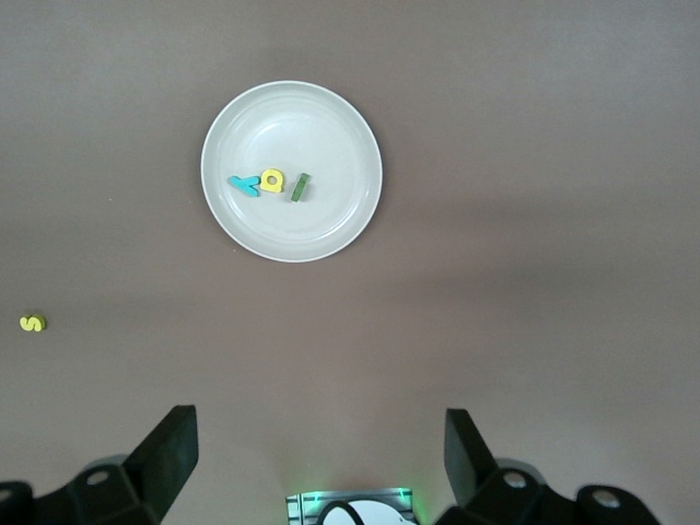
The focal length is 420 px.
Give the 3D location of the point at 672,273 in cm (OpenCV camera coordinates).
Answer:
(42.3, 1.3, 55.5)

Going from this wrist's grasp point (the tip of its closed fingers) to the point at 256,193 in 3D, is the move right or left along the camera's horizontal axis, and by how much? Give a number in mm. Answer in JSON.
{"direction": "left", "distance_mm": 100}

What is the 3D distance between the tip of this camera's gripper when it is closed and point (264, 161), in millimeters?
372

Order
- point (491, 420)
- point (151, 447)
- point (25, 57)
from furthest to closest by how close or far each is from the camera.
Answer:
point (491, 420)
point (25, 57)
point (151, 447)

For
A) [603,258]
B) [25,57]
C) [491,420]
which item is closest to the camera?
[25,57]

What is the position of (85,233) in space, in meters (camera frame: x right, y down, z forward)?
(-0.318, -0.037, 0.501)

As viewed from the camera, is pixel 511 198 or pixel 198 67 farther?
pixel 511 198

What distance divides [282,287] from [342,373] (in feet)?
0.494

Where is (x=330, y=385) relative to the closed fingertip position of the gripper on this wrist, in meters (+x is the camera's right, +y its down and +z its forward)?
(-0.020, 0.109, 0.425)

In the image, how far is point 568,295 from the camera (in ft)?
1.833

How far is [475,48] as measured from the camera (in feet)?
1.490

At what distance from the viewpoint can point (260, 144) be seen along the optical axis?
472 mm

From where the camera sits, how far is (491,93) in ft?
1.543

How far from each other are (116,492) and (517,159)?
1.643ft

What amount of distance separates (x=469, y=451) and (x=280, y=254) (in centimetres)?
40.9

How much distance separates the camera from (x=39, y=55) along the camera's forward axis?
436mm

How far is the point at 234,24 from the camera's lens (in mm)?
436

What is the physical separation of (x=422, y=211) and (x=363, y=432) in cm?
33.6

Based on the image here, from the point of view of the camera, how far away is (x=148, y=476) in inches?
4.51

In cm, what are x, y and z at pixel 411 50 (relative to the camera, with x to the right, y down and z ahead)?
(6.3, -22.9, 45.2)

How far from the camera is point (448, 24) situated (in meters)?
0.445

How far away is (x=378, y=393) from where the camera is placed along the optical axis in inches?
23.50

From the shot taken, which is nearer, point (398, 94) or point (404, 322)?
point (398, 94)

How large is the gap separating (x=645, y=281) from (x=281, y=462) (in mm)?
571

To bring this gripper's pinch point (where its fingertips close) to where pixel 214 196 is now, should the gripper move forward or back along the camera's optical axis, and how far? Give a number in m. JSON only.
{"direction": "forward", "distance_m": 0.313}

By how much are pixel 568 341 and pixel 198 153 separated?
53.7 cm
